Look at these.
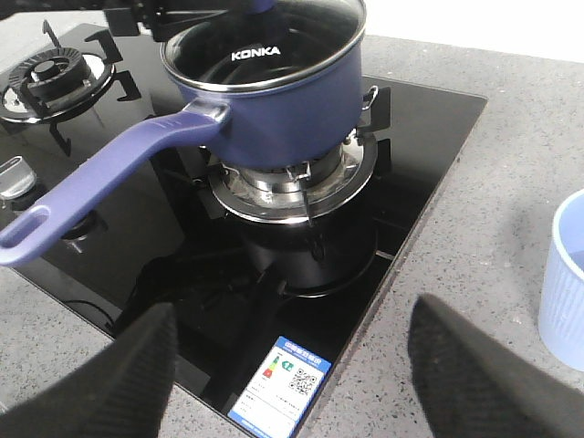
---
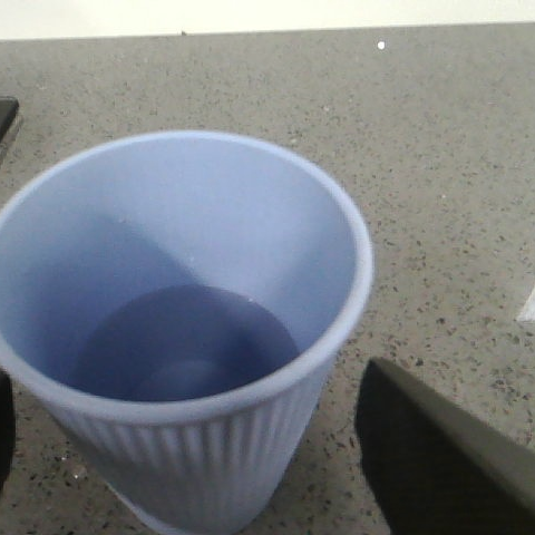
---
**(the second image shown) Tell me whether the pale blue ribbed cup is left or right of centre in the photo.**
left

